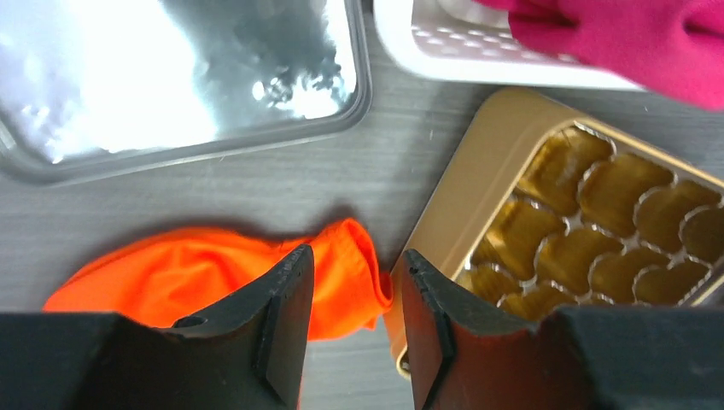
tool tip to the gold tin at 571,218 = 5.6 inches.
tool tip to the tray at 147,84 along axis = 2.9 inches.
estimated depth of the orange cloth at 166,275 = 8.4 inches.
